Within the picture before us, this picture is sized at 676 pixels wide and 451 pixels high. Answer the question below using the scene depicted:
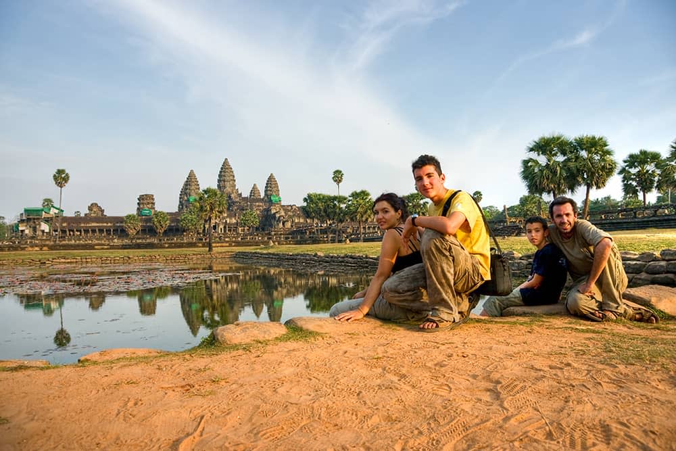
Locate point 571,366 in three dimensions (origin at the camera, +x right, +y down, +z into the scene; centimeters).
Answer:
(168, 101, 291)

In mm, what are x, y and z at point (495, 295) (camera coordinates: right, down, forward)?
(1785, 791, 4598)

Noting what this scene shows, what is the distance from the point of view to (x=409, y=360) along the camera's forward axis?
10.6 ft

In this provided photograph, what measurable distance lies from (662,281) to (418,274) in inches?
216

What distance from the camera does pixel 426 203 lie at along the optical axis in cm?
5931

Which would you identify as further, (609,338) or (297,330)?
(297,330)

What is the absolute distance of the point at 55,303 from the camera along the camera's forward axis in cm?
1090

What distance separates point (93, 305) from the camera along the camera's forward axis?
34.3 feet

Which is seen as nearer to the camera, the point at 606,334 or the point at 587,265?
the point at 606,334

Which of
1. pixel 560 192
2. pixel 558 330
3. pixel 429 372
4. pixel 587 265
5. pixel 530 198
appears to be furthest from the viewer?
pixel 530 198

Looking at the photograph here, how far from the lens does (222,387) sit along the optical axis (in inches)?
111

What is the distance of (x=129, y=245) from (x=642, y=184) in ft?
173

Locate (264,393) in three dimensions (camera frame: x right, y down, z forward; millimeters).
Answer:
(-484, 1106, 2670)

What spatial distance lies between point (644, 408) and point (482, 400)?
0.81 m

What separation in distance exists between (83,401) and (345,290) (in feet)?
33.5

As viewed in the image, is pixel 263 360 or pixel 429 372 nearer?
pixel 429 372

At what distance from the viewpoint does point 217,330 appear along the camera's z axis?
4426mm

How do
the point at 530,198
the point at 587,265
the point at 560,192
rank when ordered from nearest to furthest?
the point at 587,265, the point at 560,192, the point at 530,198

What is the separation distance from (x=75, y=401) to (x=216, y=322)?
5.34m

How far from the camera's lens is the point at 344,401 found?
2.46 meters

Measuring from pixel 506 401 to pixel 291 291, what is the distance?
1100 centimetres

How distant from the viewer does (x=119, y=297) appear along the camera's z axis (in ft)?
39.0

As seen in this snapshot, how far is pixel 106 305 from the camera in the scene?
10336mm
